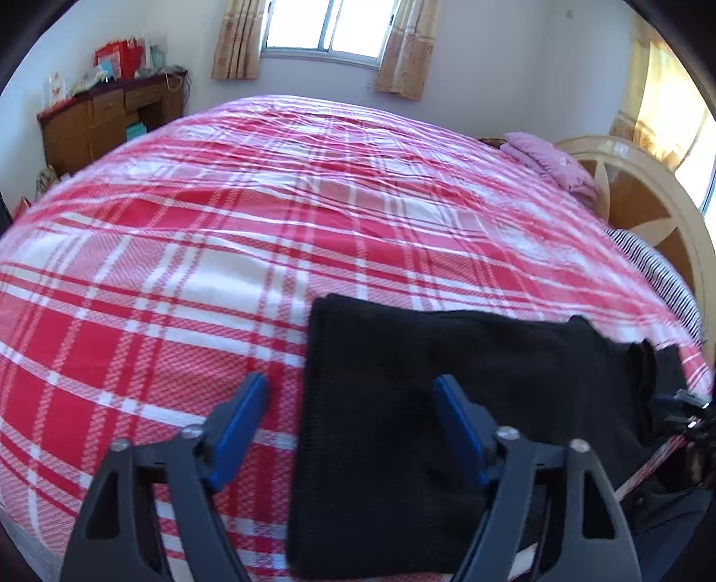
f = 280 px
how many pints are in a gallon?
there are 8 pints in a gallon.
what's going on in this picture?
a gripper with blue-tipped fingers is over a bed with a red and white plaid cover, where a piece of black fabric is laid out, with a desk and curtained windows in the background.
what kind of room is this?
a bedroom
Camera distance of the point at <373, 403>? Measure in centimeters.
10.8 centimetres
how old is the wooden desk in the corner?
i can't tell how old the desk is from a photo.
